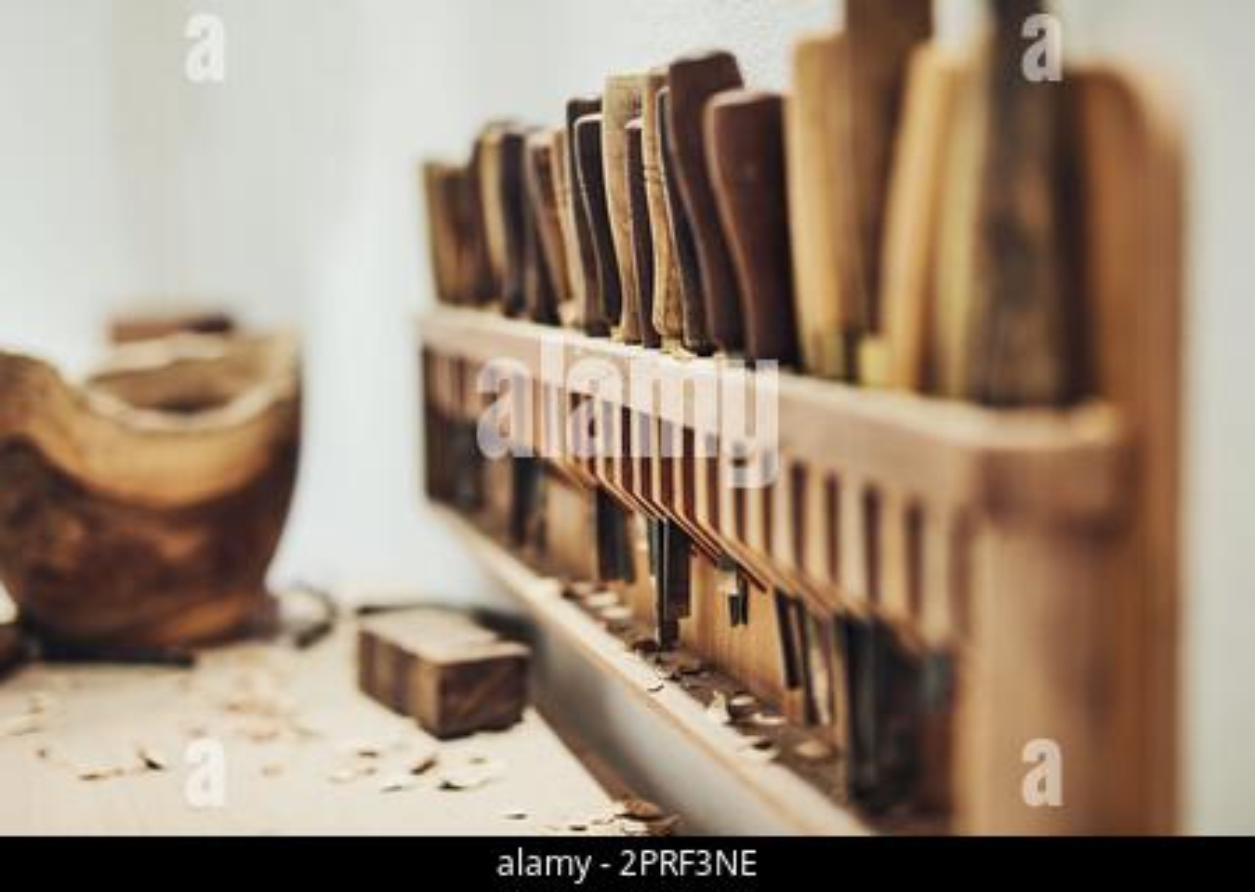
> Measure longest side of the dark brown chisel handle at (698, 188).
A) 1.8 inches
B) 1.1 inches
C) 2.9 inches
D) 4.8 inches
D
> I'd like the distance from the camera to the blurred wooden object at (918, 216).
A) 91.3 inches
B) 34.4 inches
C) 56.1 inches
B
